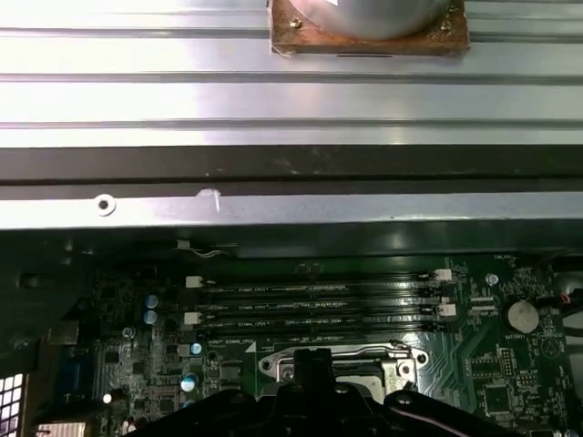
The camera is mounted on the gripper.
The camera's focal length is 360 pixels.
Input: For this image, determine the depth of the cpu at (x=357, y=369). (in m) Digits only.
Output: 0.213
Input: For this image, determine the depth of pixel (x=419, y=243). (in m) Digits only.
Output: 0.201
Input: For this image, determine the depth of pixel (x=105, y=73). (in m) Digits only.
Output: 0.266
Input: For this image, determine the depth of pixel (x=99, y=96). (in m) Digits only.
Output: 0.261
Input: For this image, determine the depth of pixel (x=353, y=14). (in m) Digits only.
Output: 0.266
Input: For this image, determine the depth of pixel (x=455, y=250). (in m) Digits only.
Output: 0.231
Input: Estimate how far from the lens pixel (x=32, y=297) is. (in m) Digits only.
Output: 0.141
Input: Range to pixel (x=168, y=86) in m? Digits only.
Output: 0.269
